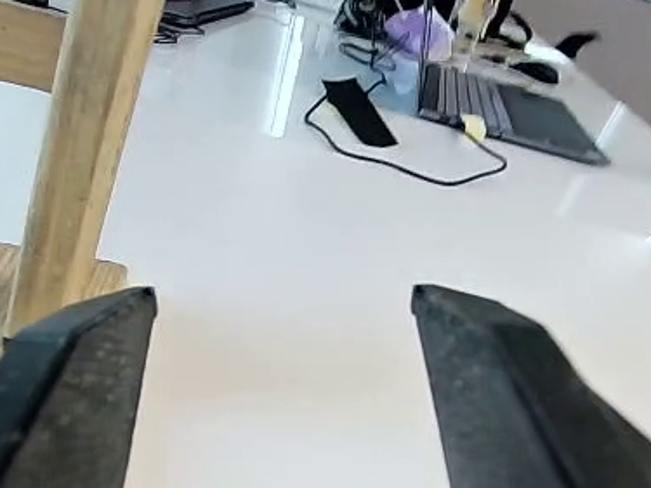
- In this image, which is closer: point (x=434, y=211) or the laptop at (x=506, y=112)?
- point (x=434, y=211)
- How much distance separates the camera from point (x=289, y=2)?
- around 1.142 meters
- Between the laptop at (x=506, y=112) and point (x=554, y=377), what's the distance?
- around 0.750 meters
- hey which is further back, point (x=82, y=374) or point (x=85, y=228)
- point (x=85, y=228)
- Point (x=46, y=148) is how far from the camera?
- around 0.147 meters
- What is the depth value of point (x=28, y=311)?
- around 0.161 meters
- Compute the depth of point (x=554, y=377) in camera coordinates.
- around 0.067 meters
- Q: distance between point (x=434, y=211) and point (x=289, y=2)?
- around 0.863 meters
